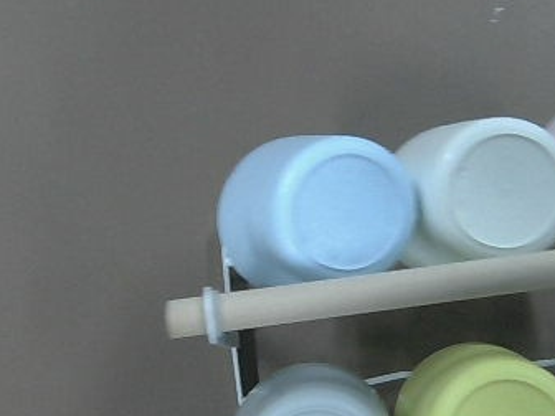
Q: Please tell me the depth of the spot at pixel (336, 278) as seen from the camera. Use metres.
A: approx. 0.274m
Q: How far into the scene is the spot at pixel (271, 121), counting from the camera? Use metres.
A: approx. 0.458m
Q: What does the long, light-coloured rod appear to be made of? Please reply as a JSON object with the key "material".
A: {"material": "wood"}
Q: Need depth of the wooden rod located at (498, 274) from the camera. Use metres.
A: approx. 0.260m
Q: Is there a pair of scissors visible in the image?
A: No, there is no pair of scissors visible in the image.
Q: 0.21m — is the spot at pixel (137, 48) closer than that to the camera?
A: no
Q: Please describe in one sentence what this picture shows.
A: Several rounded, cup-like items in pale blue, whitish green, greyish blue and yellow-green rest on a rack with a light-coloured rod across it, against a plain grey-brown background.
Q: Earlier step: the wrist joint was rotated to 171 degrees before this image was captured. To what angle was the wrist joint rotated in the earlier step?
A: 171 degrees
